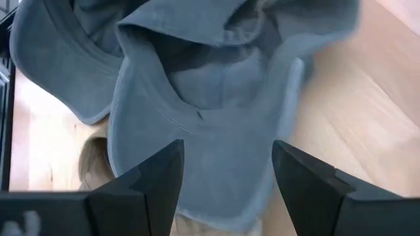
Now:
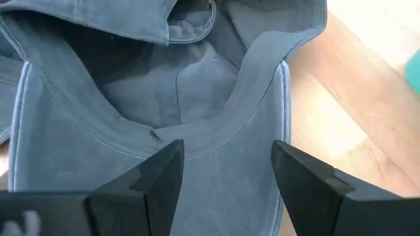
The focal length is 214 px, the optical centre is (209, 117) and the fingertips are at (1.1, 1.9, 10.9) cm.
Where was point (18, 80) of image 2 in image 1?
[118, 70]
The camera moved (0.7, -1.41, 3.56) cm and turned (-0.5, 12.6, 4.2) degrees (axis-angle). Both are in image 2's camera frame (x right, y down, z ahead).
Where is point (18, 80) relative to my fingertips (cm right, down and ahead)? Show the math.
Match in image 1: (118, 70)
Lens distortion: small
With the camera's turn undone = (118, 70) rotated by (0.5, -12.6, -4.2) degrees = (51, 71)
Parallax in x = 51 − 18 = 33 px
Pixels from centre = 51 − 209 = -158 px
Depth = (focal length × move right − pixels from centre × move ahead) ÷ parallax = (214 × 0.7 − (-158) × 3.56) ÷ 33 = (149.8 − (-562.48)) ÷ 33 = 712.28 ÷ 33 = 21.6 cm
Right of the camera ≈ -19.6 cm
Down from the camera ≈ -3.8 cm
Offset = (right, down, depth) − fingertips = (-19.6, -3.8, 21.6) − (1.1, 1.9, 10.9) = (-20.7, -5.7, 10.7) cm
If I closed now, would that point be between the fingertips? no
